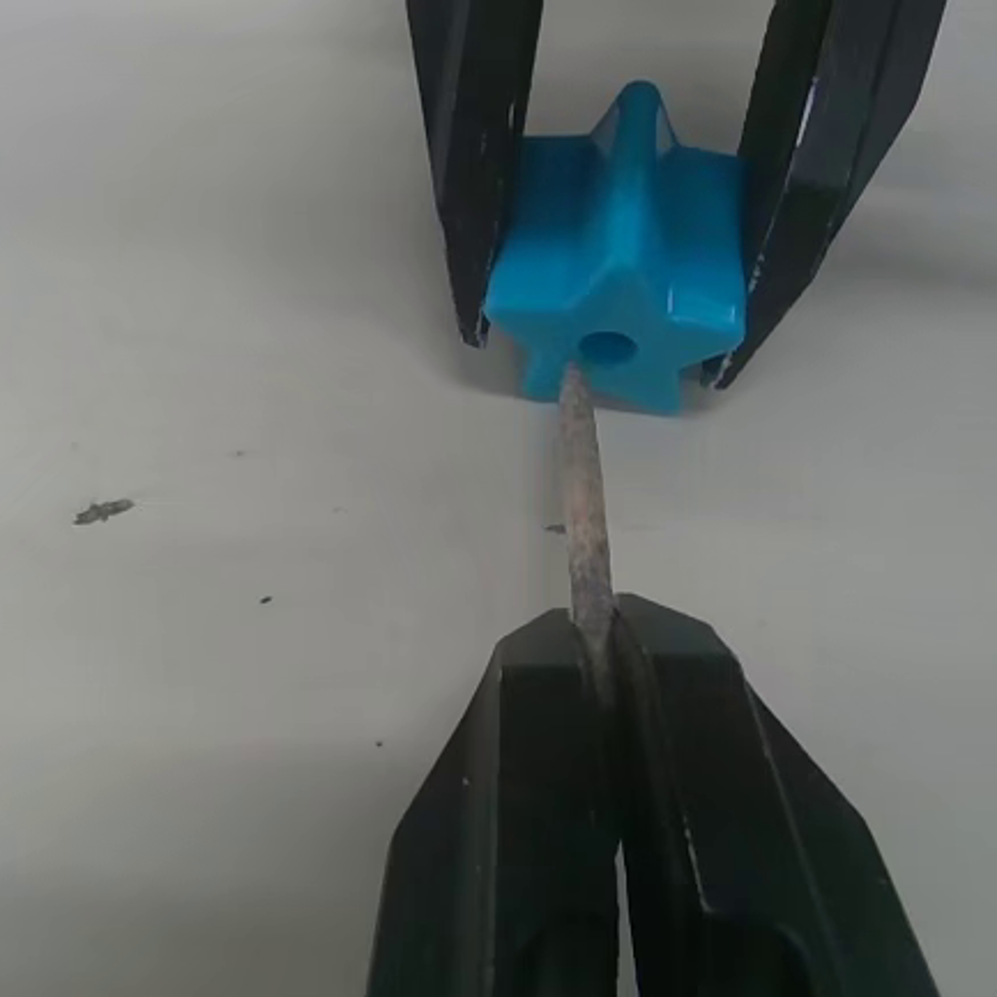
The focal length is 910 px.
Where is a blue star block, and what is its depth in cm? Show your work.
Location: (611, 252)
Opposite edges: (606, 395), (641, 82)
Span in the image = √((641 − 606)² + (395 − 82)²) = 315 px
Physical span ≈ 3.8 cm
Depth = focal length × physical span / span in the image = 910 × 3.8 / 315 = 11.0 cm
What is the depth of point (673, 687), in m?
0.073
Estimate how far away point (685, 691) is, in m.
0.073
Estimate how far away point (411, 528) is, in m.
0.115
